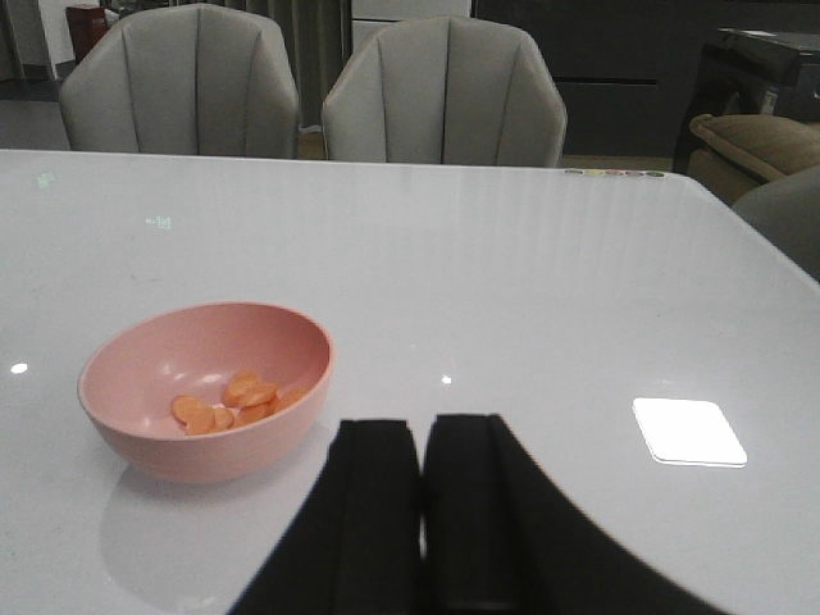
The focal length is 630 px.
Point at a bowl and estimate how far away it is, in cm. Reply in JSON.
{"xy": [186, 351], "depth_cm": 40.7}
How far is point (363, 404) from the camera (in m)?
0.413
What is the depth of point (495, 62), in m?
1.259
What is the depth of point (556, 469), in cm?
36.4
